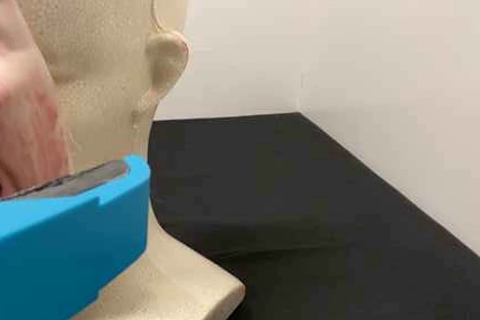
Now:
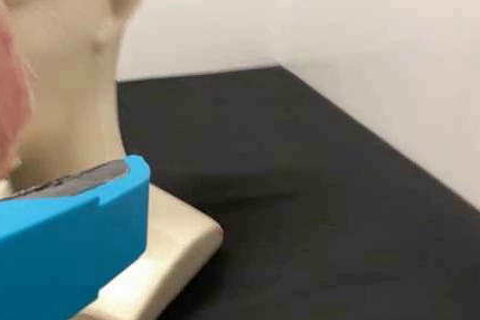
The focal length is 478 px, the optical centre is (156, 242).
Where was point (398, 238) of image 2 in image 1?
[422, 305]
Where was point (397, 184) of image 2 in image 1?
[419, 245]
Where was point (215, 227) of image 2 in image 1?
[237, 285]
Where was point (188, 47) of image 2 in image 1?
[209, 91]
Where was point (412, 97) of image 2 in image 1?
[435, 159]
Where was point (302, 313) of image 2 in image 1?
out of view
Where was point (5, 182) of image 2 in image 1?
hidden
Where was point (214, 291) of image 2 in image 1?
out of view
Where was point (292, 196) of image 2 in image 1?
[313, 252]
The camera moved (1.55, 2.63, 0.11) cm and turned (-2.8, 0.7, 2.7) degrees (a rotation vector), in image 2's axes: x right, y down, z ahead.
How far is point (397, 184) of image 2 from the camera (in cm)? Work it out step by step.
Match in image 1: (419, 245)
Lens distortion: small
Without the rotation = (419, 245) rotated by (2.8, -0.7, -2.7) degrees = (411, 209)
Shift in y = 209 − 184 = 25 px
Pixels from centre = 209 − 242 = -33 px
Depth = (focal length × move down − pixels from centre × move ahead) ÷ shift = (478 × 2.63 − (-33) × 0.11) ÷ 25 = (1257.14 − (-3.63)) ÷ 25 = 1260.77 ÷ 25 = 50.4 cm
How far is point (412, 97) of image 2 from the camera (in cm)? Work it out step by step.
Match in image 1: (435, 159)
Lens distortion: too large to triangulate
Depth ≈ 54.0 cm
